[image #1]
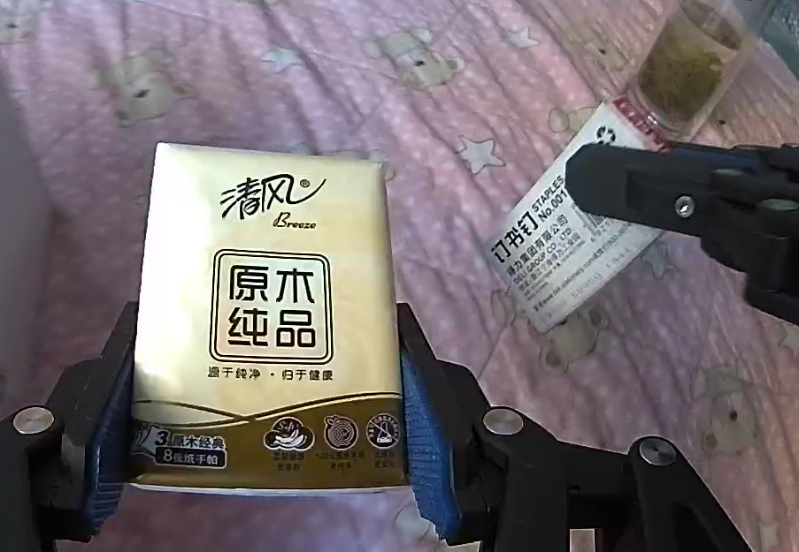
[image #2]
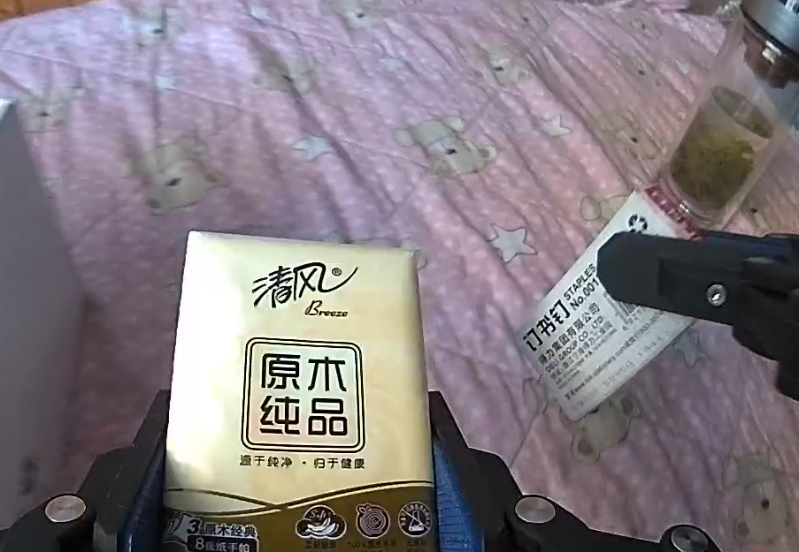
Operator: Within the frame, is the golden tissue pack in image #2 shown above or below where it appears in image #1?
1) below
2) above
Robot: 1
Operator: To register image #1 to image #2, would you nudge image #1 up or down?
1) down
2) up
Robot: 1
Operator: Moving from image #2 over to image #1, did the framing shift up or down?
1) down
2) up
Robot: 1
